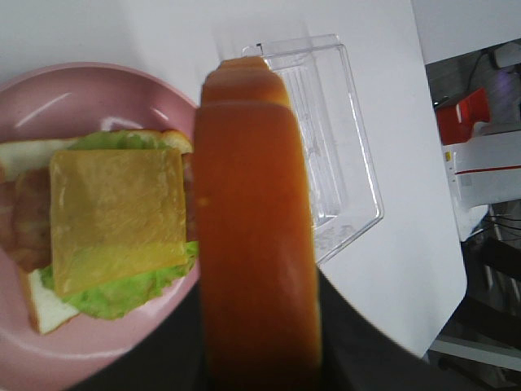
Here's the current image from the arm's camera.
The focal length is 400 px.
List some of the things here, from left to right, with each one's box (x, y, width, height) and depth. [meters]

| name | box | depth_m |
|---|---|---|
| pink plate | [0, 63, 199, 328] | 0.263 |
| bread slice | [0, 130, 192, 52] | 0.227 |
| brown meat slice | [9, 168, 42, 104] | 0.219 |
| bread slice | [19, 268, 60, 66] | 0.230 |
| green lettuce leaf | [41, 130, 157, 189] | 0.253 |
| yellow cheese slice | [50, 149, 137, 148] | 0.250 |
| brown meat slice | [182, 153, 14, 89] | 0.290 |
| bread slice | [192, 59, 130, 331] | 0.064 |
| clear plastic container | [243, 35, 140, 228] | 0.470 |

